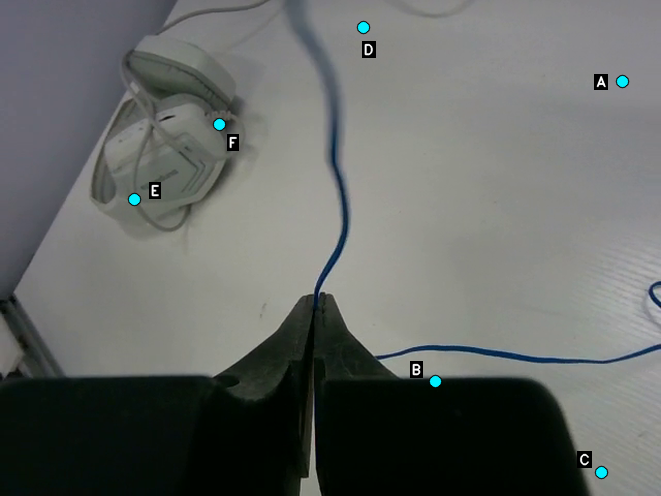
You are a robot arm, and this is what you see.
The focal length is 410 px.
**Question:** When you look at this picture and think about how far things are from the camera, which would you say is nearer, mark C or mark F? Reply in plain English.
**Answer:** That's mark C.

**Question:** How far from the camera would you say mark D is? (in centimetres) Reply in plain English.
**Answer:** Close to 37.2 cm.

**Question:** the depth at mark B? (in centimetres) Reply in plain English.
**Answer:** 3.3 cm from the camera.

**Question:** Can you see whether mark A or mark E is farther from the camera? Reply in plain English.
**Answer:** Mark E lies farther out.

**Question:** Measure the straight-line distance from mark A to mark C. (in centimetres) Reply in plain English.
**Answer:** 21.8 cm or so.

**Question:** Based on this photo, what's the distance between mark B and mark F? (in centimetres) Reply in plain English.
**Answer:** They're about 38.3 cm apart.

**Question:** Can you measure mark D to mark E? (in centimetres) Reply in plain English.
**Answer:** About 25.4 cm.

